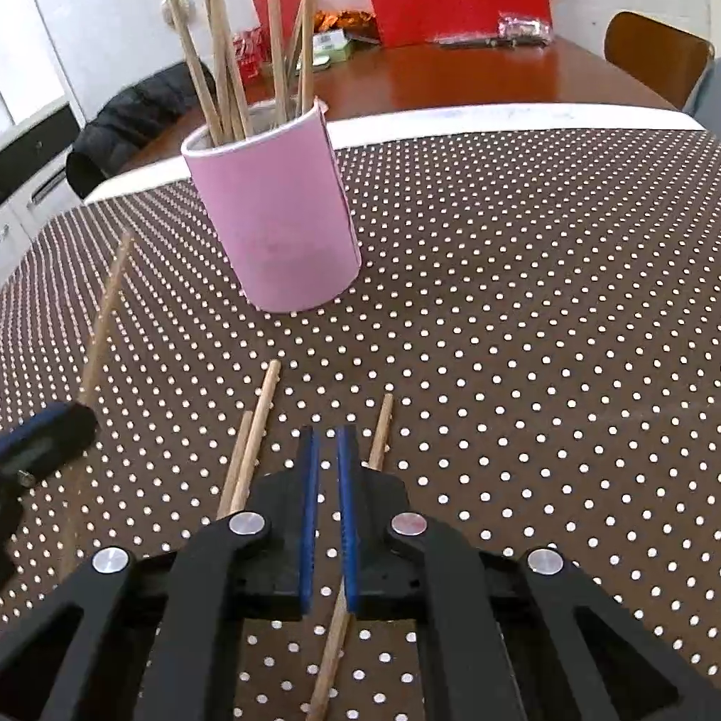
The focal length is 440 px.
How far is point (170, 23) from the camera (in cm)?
102.3
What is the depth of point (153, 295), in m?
0.322
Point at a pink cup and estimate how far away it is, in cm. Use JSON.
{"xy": [272, 190], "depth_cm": 21.2}
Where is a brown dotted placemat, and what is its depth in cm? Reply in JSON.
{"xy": [631, 369], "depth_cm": 17.6}
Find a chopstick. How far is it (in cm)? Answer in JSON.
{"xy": [339, 623], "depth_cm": 13.6}
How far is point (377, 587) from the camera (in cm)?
6.7
